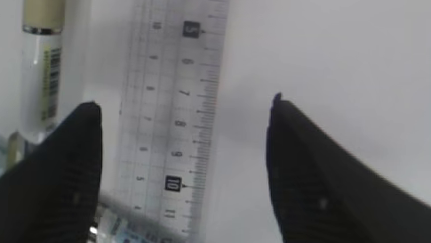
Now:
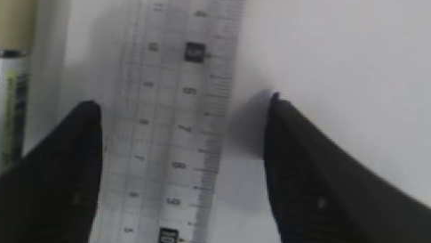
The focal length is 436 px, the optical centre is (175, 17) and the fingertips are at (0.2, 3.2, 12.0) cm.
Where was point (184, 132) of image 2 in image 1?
[184, 96]
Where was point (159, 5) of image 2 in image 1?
out of view
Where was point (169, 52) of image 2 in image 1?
[170, 30]
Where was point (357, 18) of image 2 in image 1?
[332, 0]
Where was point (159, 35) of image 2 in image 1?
[162, 15]
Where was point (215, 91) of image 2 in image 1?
[209, 61]
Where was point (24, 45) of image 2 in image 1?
[56, 25]
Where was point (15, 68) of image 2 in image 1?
[50, 43]
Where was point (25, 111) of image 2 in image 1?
[58, 79]
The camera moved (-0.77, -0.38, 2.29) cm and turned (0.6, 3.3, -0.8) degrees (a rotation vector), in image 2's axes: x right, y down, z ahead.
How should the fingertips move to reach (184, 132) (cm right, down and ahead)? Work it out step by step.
Match in image 1: (184, 96)
Lens distortion: small
Corrected for the turn = (184, 96) rotated by (-0.6, -3.3, 0.8) degrees = (158, 101)
Disparity in y = 101 - 132 = -31 px
Pixels from centre = 101 - 17 = 84 px
Depth = (focal length * move down - pixels from centre * move ahead) / disparity = (436 * (-0.38) - 84 * 2.29) / (-31) = (-165.68 - 192.36) / (-31) = -358.04 / (-31) = 11.5 cm
Right of the camera = (x - centre x) * depth / focal length = (184 - 175) * 11.5 / 436 = 0.2 cm
Down from the camera = (y - centre y) * depth / focal length = (132 - 17) * 11.5 / 436 = 3.0 cm
From the fingertips = (right, down, depth) - fingertips = (0.2, 3.0, 11.5) - (0.2, 3.2, 12.0) = (0.0, -0.2, -0.5) cm
Between the fingers? yes
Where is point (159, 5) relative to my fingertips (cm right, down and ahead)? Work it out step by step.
Match in image 1: out of view, so can't triangulate
Depth by eye ~ 11.4 cm
Right of the camera = (x - centre x) * depth / focal length = (159 - 175) * 11.4 / 436 = -0.4 cm
Down from the camera = (y - centre y) * depth / focal length = (5 - 17) * 11.4 / 436 = -0.3 cm
From the fingertips = (right, down, depth) - fingertips = (-0.4, -0.3, 11.4) - (0.2, 3.2, 12.0) = (-0.6, -3.5, -0.6) cm
Between the fingers? no
